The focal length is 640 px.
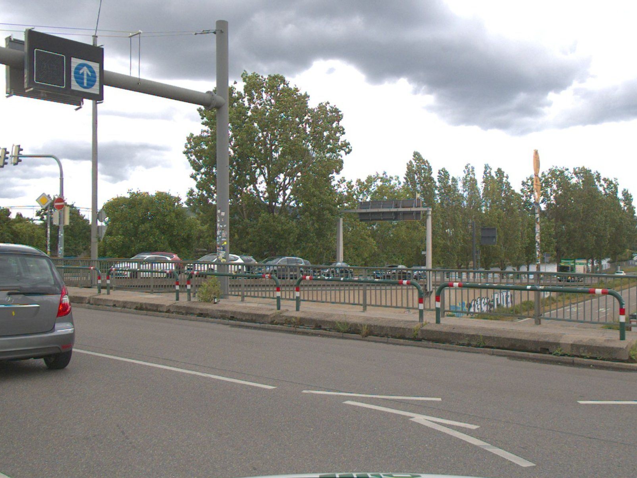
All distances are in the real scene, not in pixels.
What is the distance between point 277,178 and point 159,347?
62.0 m

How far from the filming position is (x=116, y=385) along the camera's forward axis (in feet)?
24.8

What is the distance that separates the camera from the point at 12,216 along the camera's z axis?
1790 inches

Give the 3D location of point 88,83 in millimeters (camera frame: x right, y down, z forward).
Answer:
(-5421, -3483, 15271)

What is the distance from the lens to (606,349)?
8.98 m

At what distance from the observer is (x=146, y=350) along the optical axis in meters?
10.2

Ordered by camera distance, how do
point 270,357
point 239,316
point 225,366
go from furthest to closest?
1. point 239,316
2. point 270,357
3. point 225,366

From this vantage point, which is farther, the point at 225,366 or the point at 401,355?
the point at 401,355

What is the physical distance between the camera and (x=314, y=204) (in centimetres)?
6345

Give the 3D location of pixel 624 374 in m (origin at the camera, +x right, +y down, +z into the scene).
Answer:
(3.95, 1.67, 8.20)

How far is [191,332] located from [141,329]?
4.05ft

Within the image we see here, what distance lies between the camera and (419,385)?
7.49 meters

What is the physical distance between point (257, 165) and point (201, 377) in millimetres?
60246

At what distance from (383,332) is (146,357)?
4.07 metres

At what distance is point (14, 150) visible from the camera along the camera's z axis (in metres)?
34.3

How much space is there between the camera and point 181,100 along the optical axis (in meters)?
17.9

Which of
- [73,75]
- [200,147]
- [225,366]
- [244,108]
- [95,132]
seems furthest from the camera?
[244,108]

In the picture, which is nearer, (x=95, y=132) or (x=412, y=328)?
(x=412, y=328)

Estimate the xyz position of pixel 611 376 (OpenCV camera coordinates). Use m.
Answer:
(3.72, 1.66, 8.07)

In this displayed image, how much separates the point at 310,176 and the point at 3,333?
182 ft

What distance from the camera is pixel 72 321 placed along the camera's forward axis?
7370 millimetres

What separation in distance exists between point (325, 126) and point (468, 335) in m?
55.3

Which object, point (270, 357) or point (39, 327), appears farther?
point (270, 357)
